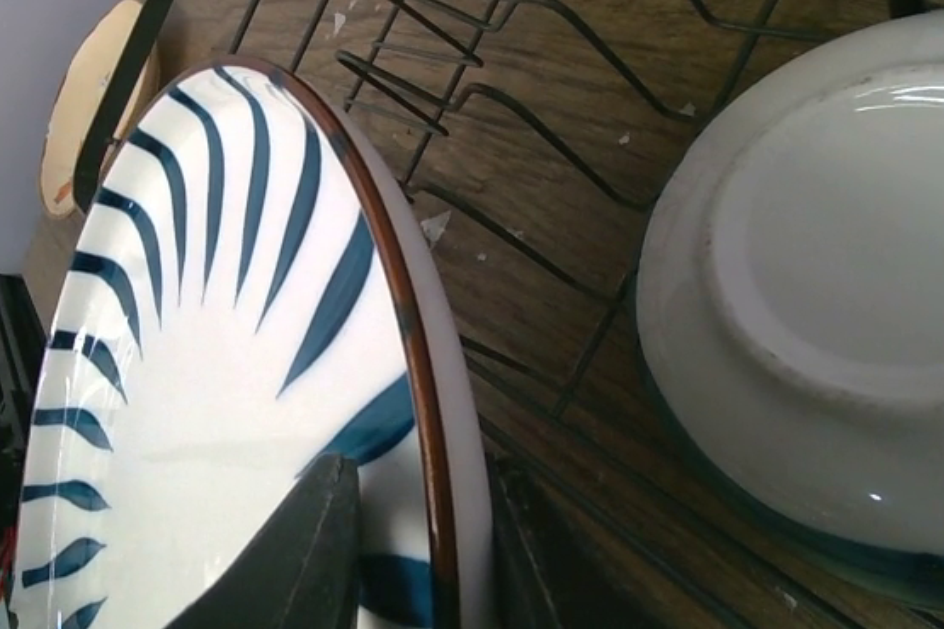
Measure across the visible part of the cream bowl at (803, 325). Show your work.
Actual span ≈ 9.3 cm
Edge pixels: (795, 58), (795, 549)
Span in pixels = 549 - 58 = 491 px
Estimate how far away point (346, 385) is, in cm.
11.5
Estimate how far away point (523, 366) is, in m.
0.23
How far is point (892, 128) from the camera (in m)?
0.10
